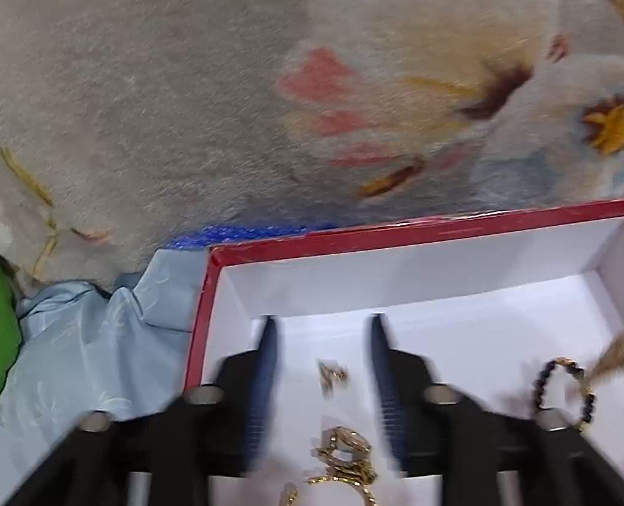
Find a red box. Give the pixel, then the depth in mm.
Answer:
[503, 221], 222 mm

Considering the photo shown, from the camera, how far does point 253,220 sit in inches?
12.15

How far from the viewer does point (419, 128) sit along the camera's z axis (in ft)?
0.755

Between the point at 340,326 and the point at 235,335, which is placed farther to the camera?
the point at 340,326

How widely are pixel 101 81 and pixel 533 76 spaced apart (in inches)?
10.96

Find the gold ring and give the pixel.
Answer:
[331,373]

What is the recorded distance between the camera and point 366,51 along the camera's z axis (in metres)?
0.185

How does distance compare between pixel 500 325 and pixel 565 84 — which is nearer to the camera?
pixel 565 84

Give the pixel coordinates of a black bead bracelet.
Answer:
(562, 390)

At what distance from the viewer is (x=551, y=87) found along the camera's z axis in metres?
0.198

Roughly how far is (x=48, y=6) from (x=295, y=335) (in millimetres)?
288

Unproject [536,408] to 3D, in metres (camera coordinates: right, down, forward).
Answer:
(0.158, 0.114, 0.213)

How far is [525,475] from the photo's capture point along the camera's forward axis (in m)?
0.062

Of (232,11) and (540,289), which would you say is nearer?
(232,11)

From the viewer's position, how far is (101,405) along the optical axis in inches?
9.53

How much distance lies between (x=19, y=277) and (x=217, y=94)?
33.3 cm

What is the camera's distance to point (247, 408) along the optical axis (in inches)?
3.27

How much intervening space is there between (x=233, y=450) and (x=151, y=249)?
27.4cm

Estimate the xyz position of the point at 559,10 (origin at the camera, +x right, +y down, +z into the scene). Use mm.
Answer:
(149, -143, 151)

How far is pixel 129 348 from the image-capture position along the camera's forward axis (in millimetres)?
279
